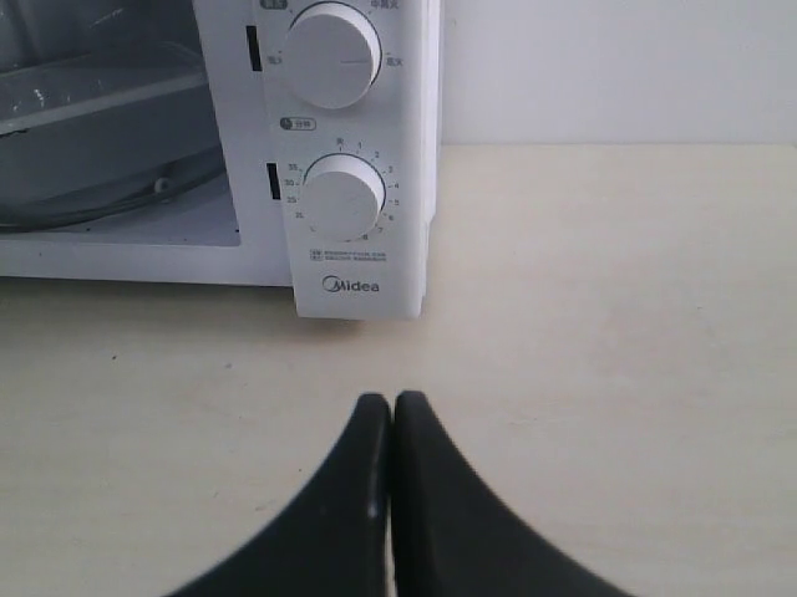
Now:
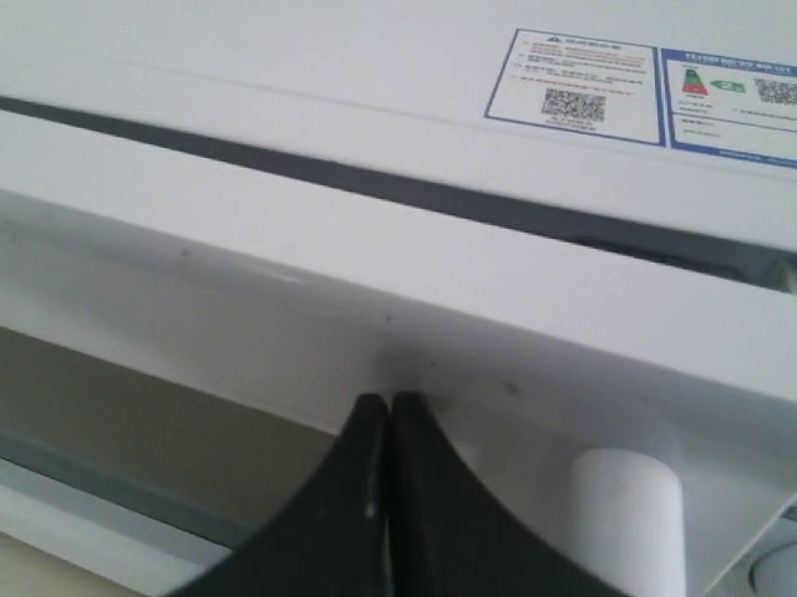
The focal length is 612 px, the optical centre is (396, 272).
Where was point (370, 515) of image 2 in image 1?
on the gripper
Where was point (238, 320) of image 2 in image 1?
out of view
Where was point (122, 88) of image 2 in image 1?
out of view
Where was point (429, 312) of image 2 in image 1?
out of view
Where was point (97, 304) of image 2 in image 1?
out of view
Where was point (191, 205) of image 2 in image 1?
out of view
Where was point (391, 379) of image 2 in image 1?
out of view
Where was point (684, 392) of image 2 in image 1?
out of view
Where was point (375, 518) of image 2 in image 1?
on the gripper
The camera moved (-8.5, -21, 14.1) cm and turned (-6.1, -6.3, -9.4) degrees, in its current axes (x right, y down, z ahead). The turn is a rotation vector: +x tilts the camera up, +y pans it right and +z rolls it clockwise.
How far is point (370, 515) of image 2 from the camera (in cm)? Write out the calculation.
Same point in image 1: it moves with the camera, so can't triangulate
Estimated depth ≈ 7.5 cm
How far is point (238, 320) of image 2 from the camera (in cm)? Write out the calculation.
Same point in image 1: out of view, so can't triangulate
Estimated depth ≈ 12.2 cm
